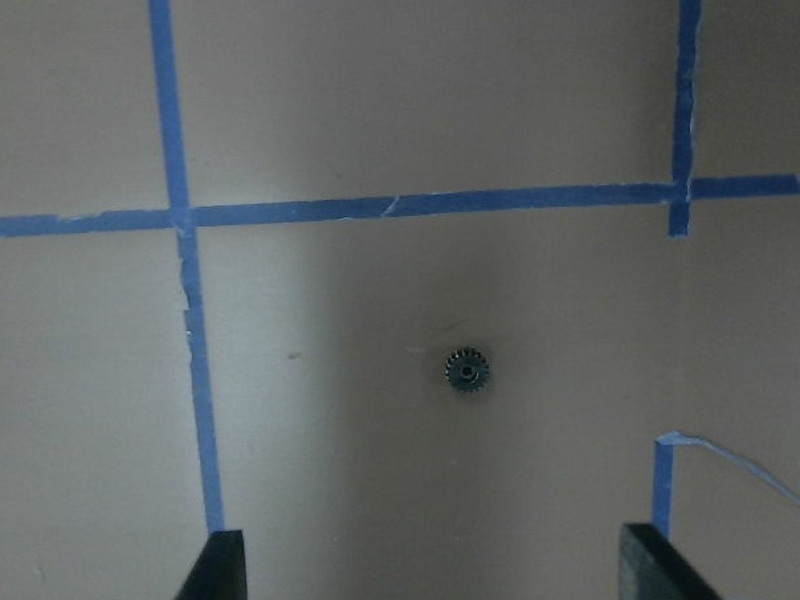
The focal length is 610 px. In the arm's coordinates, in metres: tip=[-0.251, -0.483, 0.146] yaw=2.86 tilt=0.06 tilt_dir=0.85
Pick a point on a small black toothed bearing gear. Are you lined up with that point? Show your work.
Small black toothed bearing gear: pixel (465, 370)
Spot straight below the gripper: (413, 379)
Error right in the picture ~ 0.027 m
Error up in the picture ~ 0.005 m
Picture right, in the arm's axes = (cos(yaw), sin(yaw)) = (cos(2.86), sin(2.86)) = (-0.961, 0.278)
Picture up, in the arm's axes = (-sin(yaw), cos(yaw)) = (-0.278, -0.961)
Move = error right * picture right + error up * picture up = 0.027 * (-0.961, 0.278) + 0.005 * (-0.278, -0.961) = (-0.027, 0.003) m
New position = tip + move = (-0.251, -0.483) + (-0.027, 0.003) = (-0.278, -0.480) m
Length of the move = sqrt((-0.027)**2 + 0.003**2) = 0.027 m
Lined up (within 0.02 m)? 0.027 >= 0.02, so no
